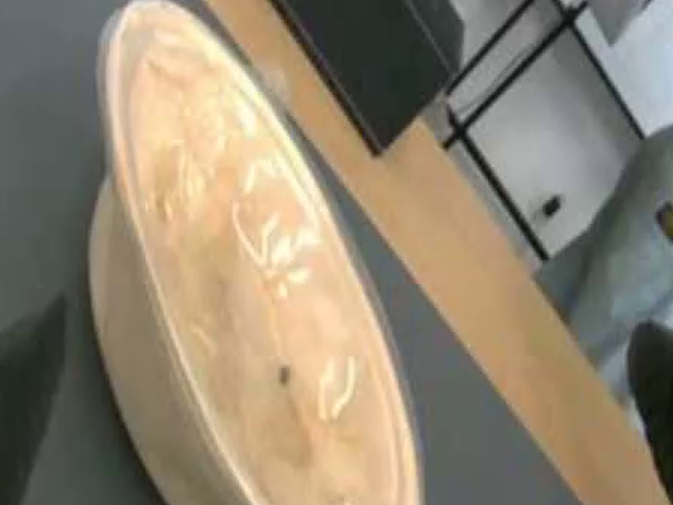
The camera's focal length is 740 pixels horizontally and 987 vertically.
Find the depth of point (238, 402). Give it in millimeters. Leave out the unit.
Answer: 321
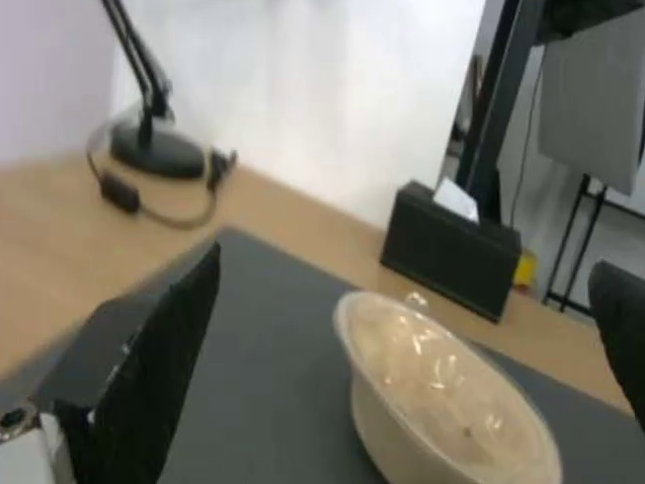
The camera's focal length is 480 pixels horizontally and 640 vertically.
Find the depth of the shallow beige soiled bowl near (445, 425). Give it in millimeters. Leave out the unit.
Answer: 409
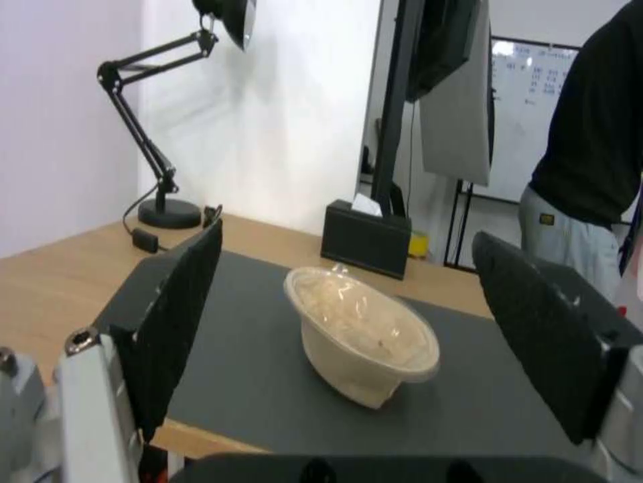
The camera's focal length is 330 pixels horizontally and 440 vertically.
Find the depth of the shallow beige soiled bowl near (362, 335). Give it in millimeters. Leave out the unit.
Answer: 439
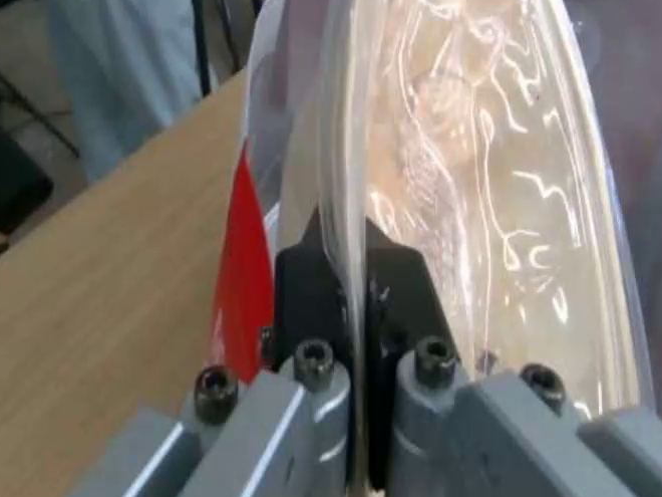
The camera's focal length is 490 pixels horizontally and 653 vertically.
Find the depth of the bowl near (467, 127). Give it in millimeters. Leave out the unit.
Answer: 184
